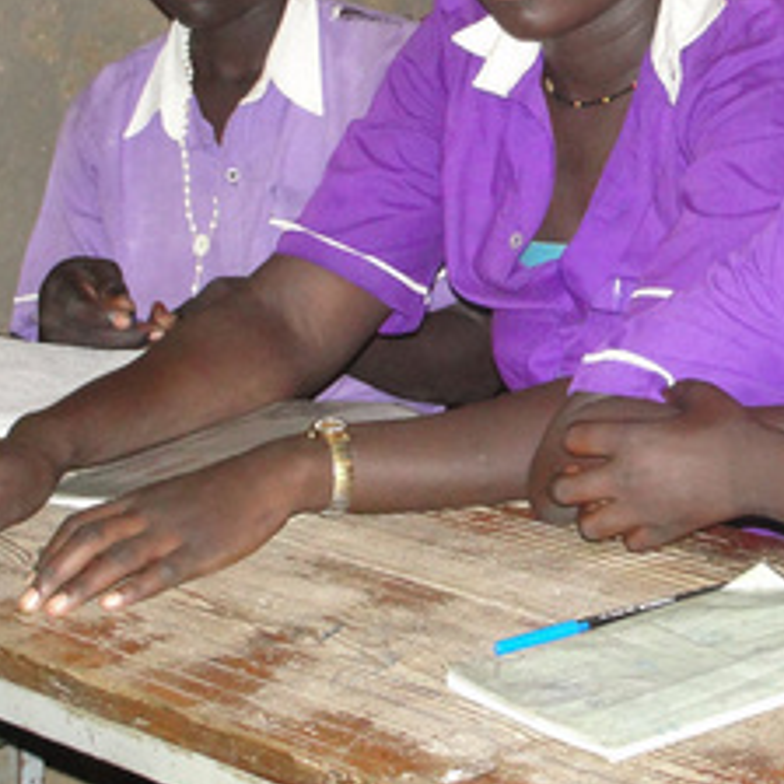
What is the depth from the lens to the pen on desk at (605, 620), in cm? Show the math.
Opposite edges: (491, 650), (722, 585)
True size parallel to the image plane ~ 16.8 cm
Size in pixels = sqrt((722 - 491)**2 + (650 - 585)**2) = 240 px
Focal length ~ 2230 px
Distance = focal length * true size / size in pixels = 2230 * 16.8 / 240 = 156.1 cm
